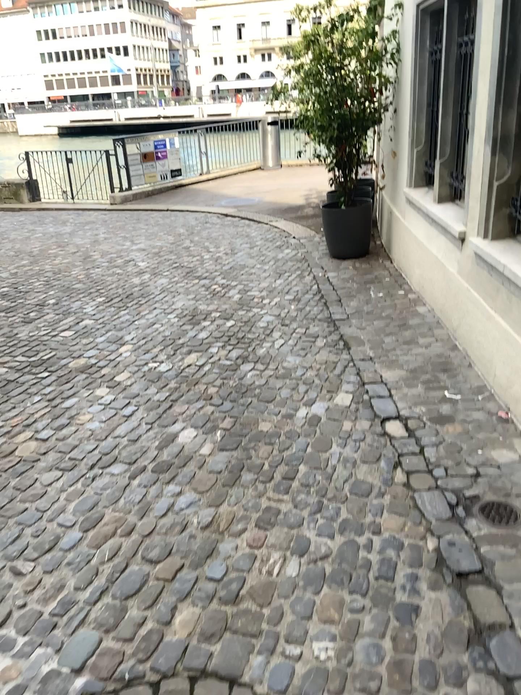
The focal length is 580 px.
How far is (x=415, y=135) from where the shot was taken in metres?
4.82

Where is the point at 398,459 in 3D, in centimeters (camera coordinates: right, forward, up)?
(61, 254, -52)

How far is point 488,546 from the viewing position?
6.61 ft

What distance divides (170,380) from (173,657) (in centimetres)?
185

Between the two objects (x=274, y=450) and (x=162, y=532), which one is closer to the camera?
(x=162, y=532)

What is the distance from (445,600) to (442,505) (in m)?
0.48

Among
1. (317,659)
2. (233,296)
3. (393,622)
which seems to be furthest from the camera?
(233,296)

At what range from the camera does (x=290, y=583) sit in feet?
6.21

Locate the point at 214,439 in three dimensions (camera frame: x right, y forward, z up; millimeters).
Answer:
(-215, 2752, -477)

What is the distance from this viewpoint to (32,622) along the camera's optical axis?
1.80 meters

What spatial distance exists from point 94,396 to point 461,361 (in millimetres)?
2134

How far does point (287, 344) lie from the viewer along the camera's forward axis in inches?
149

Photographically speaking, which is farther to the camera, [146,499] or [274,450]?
[274,450]

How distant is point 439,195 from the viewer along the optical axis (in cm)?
421

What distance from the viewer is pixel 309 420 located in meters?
2.88

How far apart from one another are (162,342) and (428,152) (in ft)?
8.26

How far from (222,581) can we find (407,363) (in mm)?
1925

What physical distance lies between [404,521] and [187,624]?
0.88 metres

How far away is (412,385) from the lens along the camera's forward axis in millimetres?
3170

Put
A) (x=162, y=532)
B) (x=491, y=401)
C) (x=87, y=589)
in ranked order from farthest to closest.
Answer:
(x=491, y=401) → (x=162, y=532) → (x=87, y=589)

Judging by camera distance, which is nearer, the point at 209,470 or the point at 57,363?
the point at 209,470

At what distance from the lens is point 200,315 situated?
4383mm

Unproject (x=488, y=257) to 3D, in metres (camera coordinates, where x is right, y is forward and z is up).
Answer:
(1.22, 3.07, 0.44)
